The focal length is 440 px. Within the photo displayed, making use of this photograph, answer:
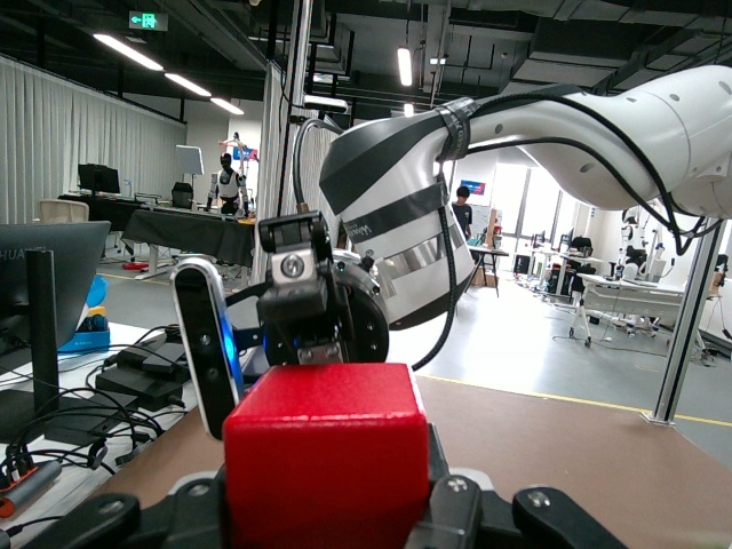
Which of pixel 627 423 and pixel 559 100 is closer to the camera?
pixel 559 100

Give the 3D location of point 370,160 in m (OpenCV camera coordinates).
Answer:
(0.000, -0.100, 0.375)

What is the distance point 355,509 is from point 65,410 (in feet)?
3.094

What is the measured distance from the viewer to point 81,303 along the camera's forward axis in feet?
3.411

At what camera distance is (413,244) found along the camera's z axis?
38.0 centimetres

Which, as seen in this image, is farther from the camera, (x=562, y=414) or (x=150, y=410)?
(x=562, y=414)

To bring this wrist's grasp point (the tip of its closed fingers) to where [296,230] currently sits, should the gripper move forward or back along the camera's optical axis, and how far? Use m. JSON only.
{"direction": "forward", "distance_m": 0.045}

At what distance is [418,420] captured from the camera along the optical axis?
112mm

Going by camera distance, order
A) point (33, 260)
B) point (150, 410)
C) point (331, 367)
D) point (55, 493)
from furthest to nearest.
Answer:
1. point (150, 410)
2. point (33, 260)
3. point (55, 493)
4. point (331, 367)

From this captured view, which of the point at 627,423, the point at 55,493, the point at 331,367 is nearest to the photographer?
the point at 331,367

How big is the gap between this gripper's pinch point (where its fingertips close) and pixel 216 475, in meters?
0.051

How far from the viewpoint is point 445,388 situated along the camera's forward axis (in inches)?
52.74

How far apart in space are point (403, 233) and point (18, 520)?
2.240 ft

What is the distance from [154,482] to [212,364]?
2.032 feet

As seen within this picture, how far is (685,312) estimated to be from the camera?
1579 mm

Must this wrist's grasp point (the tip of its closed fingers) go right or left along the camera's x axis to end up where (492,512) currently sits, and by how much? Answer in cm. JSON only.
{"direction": "right", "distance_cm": 4.1}

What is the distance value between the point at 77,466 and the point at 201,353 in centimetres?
68.9

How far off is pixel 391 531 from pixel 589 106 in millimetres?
416

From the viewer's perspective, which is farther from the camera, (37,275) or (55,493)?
(37,275)

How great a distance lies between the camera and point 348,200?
38.5 centimetres

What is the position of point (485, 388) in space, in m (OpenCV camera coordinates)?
(0.359, 0.337, 1.372)

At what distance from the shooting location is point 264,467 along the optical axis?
4.30 inches

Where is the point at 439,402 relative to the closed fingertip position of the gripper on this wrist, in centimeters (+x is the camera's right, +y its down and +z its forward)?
(20.5, 27.7, 106.1)

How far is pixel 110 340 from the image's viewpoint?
1264 millimetres

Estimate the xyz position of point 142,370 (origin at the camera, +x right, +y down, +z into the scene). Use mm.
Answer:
(-531, 212, 1029)

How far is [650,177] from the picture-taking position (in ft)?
1.356

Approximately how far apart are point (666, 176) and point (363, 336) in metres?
0.347
